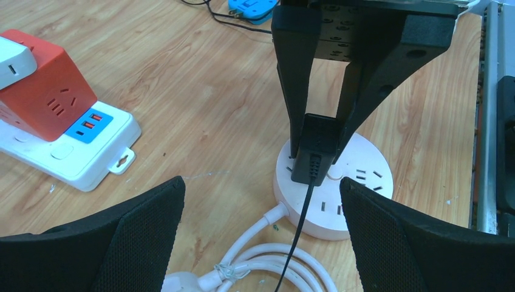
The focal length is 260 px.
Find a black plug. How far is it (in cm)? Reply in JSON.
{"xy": [320, 129], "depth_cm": 18.7}
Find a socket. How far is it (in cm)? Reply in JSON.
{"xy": [78, 161], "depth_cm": 22.0}
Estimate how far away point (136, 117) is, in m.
0.285
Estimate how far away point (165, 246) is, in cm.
12.2
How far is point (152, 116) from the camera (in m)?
0.287
